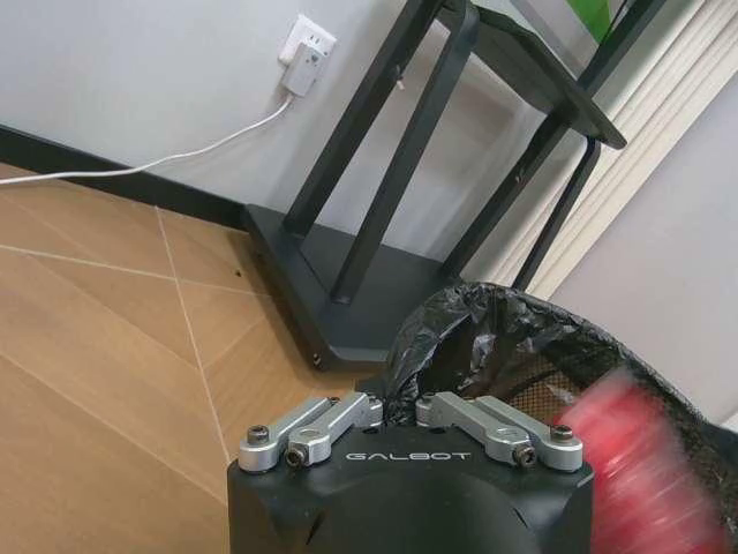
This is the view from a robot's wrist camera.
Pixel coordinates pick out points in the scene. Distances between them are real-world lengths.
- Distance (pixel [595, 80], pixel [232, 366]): 102cm
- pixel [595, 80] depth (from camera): 106cm
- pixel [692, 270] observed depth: 129cm
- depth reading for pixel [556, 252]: 139cm
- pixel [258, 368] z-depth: 67cm
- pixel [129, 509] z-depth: 41cm
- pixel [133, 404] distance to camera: 50cm
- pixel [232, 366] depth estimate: 64cm
